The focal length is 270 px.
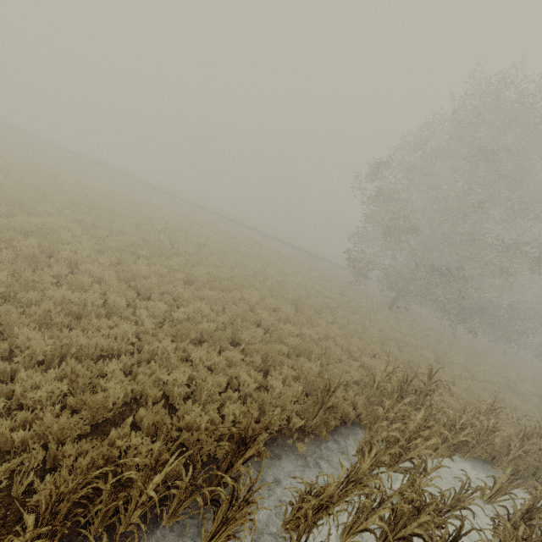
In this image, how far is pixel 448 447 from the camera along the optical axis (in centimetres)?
756

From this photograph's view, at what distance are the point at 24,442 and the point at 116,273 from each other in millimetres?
5947

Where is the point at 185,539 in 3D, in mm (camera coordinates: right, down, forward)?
(-1146, 3622, 3650)

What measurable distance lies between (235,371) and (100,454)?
329 cm

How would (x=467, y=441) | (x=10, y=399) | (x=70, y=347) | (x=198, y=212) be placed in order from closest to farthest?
(x=10, y=399) → (x=70, y=347) → (x=467, y=441) → (x=198, y=212)

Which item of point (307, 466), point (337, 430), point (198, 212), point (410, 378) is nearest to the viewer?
point (307, 466)

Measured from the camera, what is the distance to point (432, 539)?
15.0 ft

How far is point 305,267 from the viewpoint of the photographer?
25578 millimetres

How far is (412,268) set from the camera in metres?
25.8

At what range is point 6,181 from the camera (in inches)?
508

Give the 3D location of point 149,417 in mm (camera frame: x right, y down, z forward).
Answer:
(-2055, 2470, 4582)

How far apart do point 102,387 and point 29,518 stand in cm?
275

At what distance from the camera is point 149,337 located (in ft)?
21.5

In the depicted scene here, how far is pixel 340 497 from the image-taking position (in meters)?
4.21

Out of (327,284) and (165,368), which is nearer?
(165,368)

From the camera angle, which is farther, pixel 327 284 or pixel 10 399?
pixel 327 284

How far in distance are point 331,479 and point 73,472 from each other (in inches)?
141

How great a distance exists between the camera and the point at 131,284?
29.2ft

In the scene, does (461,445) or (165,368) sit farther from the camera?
(461,445)

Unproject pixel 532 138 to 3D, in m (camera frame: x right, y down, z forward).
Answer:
(14.47, -7.34, 15.01)

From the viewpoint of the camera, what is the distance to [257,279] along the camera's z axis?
46.3 ft
